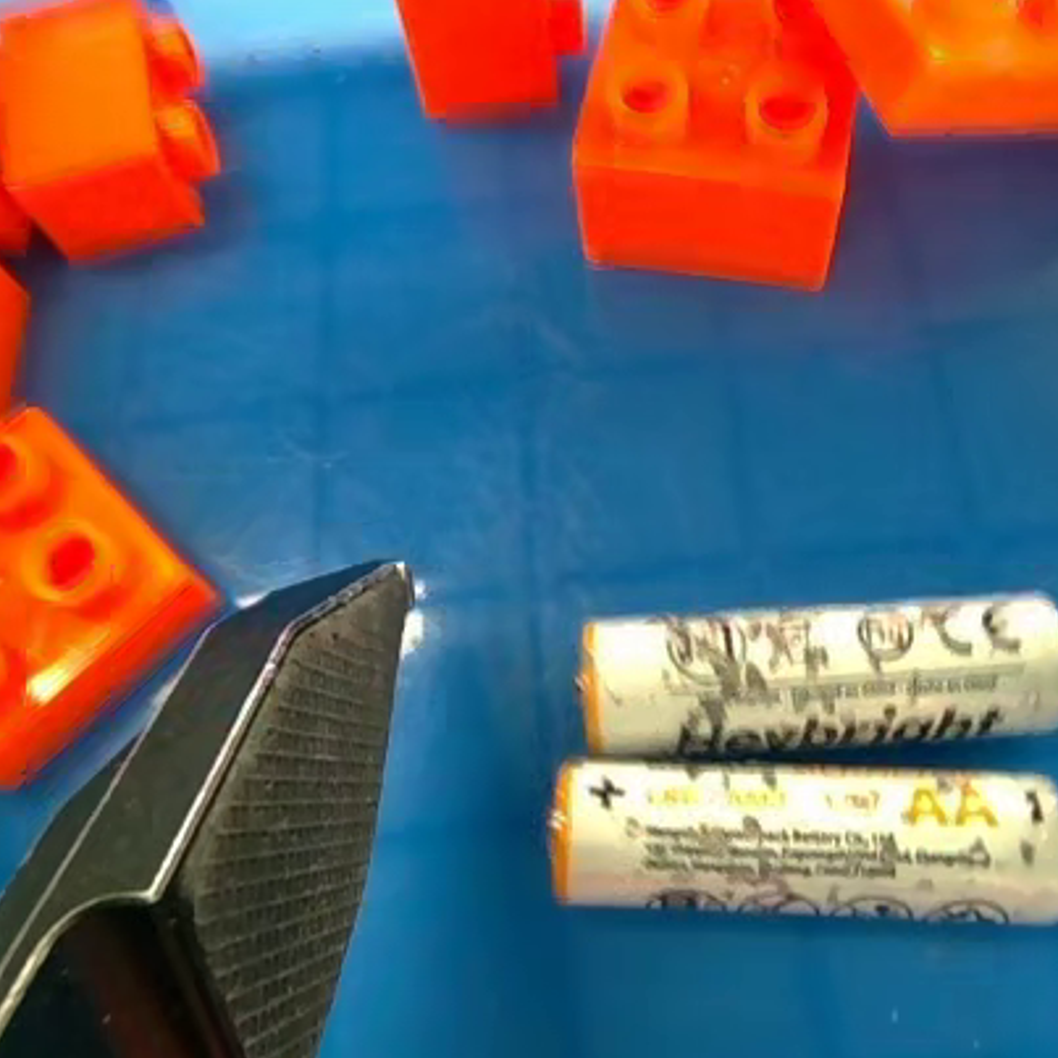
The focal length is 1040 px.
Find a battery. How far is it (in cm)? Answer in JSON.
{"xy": [767, 838], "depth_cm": 10.0}
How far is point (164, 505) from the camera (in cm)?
12.3
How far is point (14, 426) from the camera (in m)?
0.118
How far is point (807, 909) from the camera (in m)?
0.102
